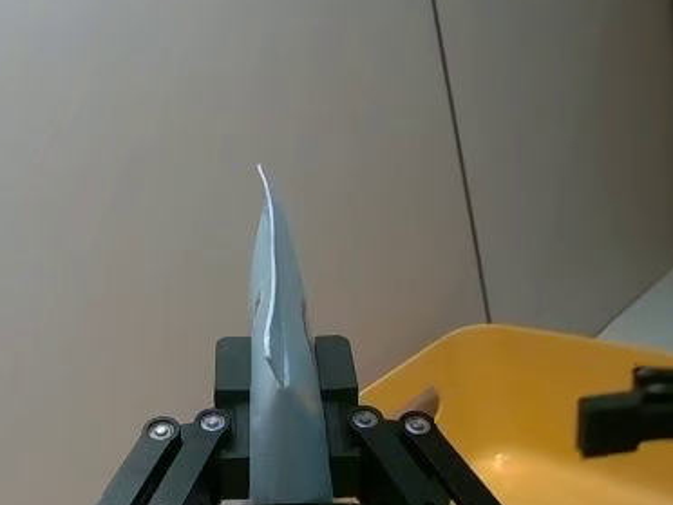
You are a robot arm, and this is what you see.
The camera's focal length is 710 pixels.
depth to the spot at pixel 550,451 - 59.9 centimetres
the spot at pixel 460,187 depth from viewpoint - 62.6 centimetres
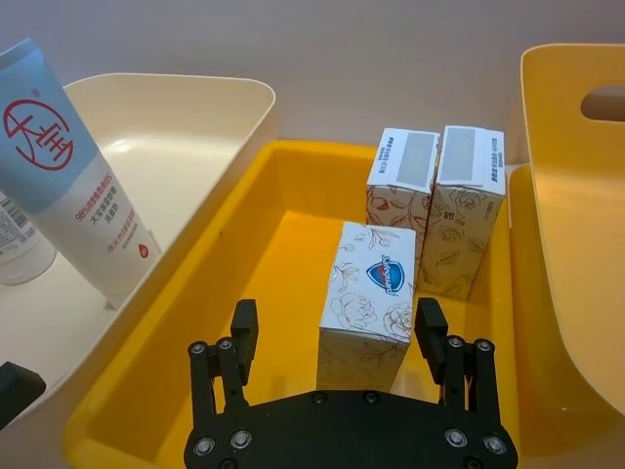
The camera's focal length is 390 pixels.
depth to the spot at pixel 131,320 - 19.5 centimetres
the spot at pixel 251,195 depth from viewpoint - 27.5 centimetres
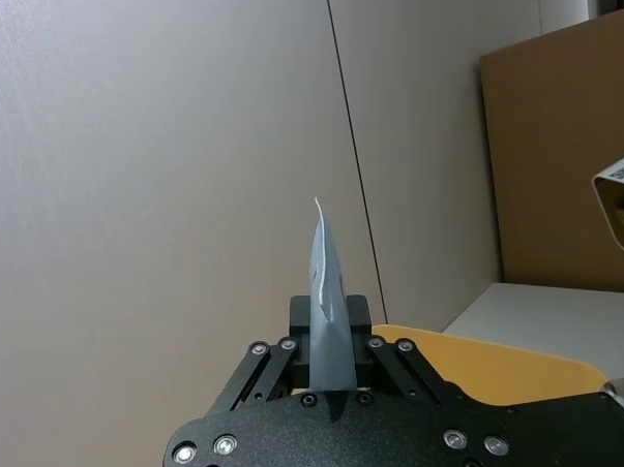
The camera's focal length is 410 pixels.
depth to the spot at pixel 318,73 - 54.6 centimetres
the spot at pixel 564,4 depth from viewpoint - 135.7 centimetres
